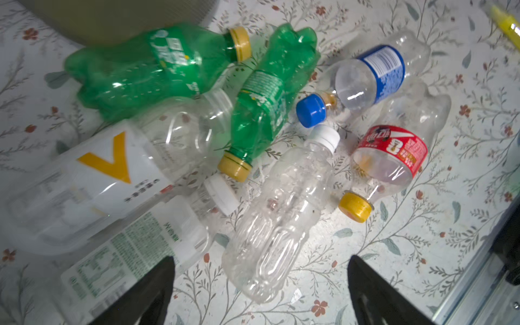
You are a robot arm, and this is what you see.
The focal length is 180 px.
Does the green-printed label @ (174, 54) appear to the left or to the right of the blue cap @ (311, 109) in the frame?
Left
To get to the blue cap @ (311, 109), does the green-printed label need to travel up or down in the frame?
Down
